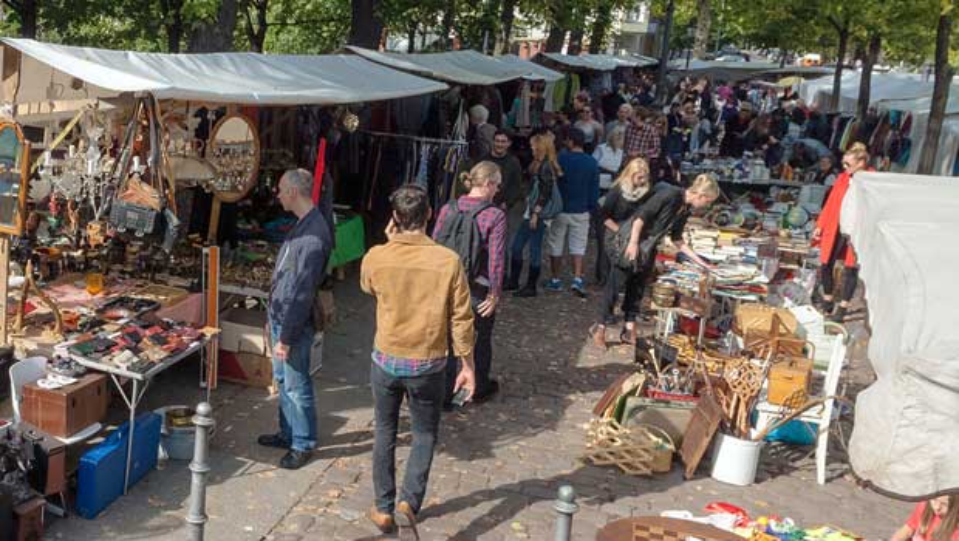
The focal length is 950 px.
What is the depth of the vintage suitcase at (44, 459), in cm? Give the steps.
Opposite edges: (31, 425), (48, 496)
Actual span ≈ 37.2 cm
Apparent span = √((48 - 31)² + (496 - 425)²) = 73 px
Depth = focal length × actual span / apparent span = 950 × 37.2 / 73 = 484.1 cm
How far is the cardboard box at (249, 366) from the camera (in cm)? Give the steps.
Opposite edges: (218, 365), (273, 373)
Actual span ≈ 39.8 cm
Apparent span = √((273 - 218)² + (373 - 365)²) = 56 px
Depth = focal length × actual span / apparent span = 950 × 39.8 / 56 = 675.2 cm
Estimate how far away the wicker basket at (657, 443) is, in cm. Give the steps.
Opposite edges: (646, 424), (668, 472)
Actual span ≈ 33.5 cm
Apparent span = √((668 - 646)² + (472 - 424)²) = 53 px
Depth = focal length × actual span / apparent span = 950 × 33.5 / 53 = 600.5 cm
